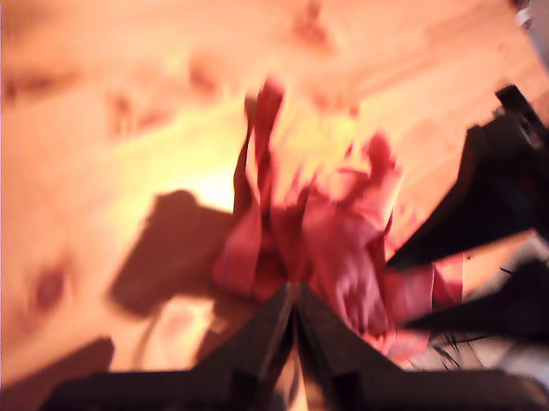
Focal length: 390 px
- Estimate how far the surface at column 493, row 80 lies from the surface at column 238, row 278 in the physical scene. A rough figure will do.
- 42 centimetres
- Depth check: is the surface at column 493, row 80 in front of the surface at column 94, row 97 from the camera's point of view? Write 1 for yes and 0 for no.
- 0
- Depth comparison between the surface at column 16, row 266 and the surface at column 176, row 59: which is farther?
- the surface at column 176, row 59
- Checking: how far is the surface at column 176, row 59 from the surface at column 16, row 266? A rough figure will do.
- 19 centimetres
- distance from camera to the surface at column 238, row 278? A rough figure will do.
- 29 centimetres
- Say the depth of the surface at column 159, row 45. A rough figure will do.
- 32 centimetres
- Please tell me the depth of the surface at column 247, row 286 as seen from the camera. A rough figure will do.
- 29 centimetres
